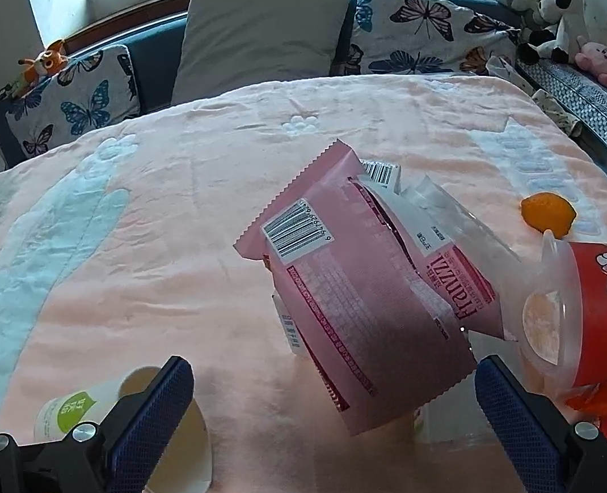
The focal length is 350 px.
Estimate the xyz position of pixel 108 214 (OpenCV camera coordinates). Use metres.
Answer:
(-0.197, -0.034, 0.312)

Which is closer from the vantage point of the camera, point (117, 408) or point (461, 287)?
point (117, 408)

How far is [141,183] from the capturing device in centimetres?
33.5

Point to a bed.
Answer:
(231, 148)

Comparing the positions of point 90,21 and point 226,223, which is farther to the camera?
point 90,21

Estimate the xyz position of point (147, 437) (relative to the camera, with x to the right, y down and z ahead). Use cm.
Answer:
(-4.3, 5.0, 7.7)

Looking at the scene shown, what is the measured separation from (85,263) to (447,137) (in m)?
0.370

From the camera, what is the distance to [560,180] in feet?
0.888

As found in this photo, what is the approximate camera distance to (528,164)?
0.958 ft

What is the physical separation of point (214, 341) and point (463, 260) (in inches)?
5.94

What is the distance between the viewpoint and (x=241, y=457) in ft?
0.513

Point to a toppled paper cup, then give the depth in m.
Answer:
(99, 400), 0.118 m

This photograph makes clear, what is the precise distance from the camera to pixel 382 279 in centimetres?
12.7

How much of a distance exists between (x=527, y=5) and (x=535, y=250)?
1266 mm

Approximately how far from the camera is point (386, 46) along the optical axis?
922 millimetres

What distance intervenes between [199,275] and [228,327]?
0.051 meters

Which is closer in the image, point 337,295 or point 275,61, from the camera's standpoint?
point 337,295

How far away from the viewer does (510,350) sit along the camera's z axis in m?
0.123

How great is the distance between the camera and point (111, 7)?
4.179 feet
